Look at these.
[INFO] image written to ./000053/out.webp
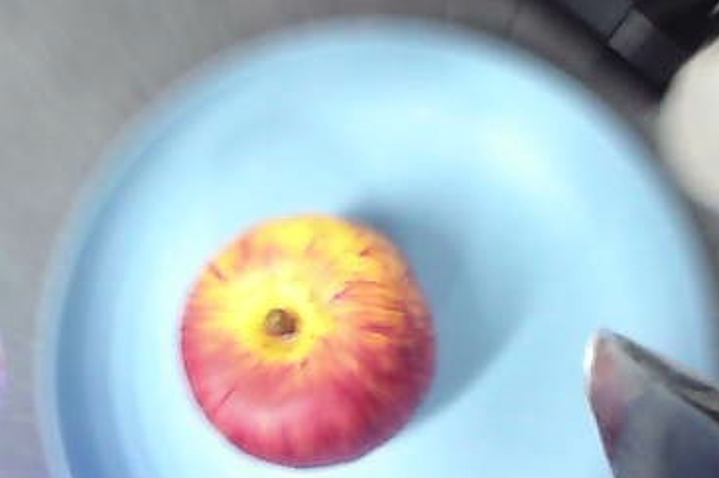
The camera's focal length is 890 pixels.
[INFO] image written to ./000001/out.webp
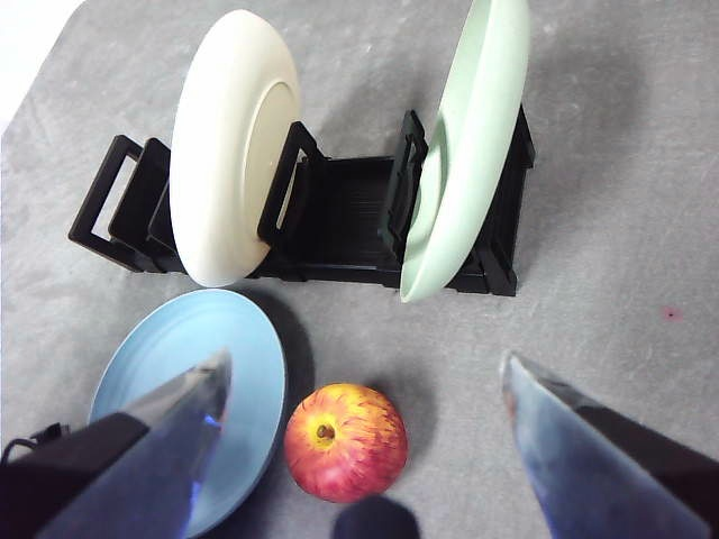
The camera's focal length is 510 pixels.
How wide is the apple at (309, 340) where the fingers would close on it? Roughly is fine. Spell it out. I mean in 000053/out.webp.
six centimetres
